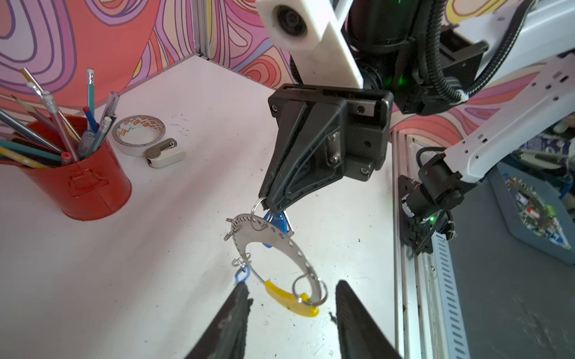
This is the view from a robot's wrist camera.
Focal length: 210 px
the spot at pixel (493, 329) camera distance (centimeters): 37.9
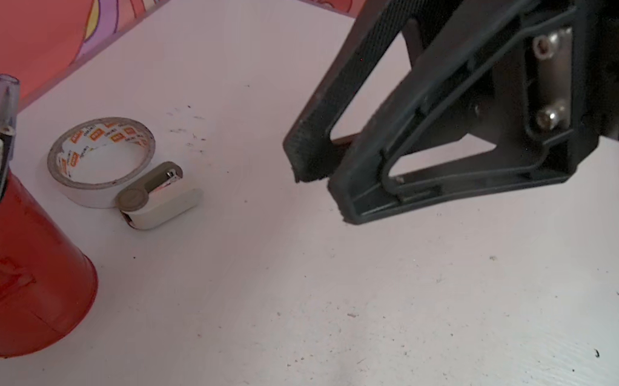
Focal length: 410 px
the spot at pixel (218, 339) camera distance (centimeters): 34.4
